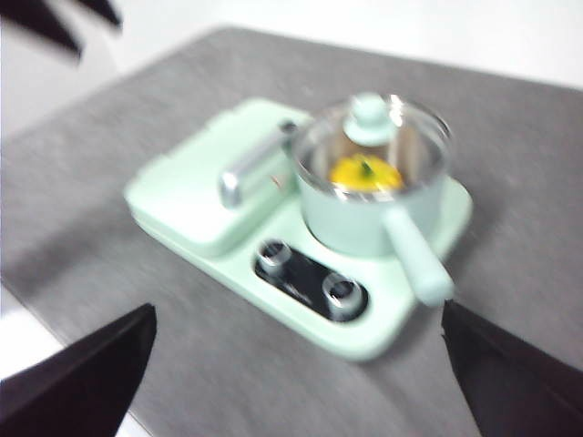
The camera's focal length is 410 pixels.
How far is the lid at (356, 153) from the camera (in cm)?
42.4
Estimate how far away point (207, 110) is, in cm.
79.7
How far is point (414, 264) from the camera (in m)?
0.344
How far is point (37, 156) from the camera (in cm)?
75.4
